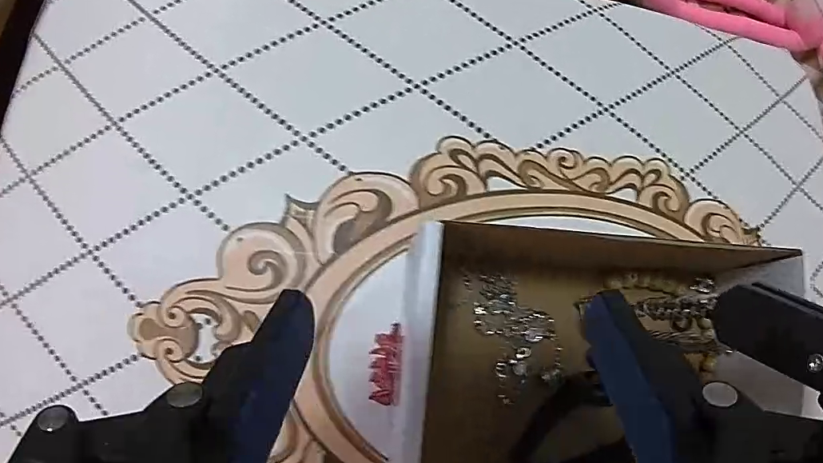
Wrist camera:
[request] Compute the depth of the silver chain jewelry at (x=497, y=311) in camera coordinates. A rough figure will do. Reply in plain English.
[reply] Along the camera's viewing axis, the silver chain jewelry at (x=497, y=311) is 22 centimetres out.
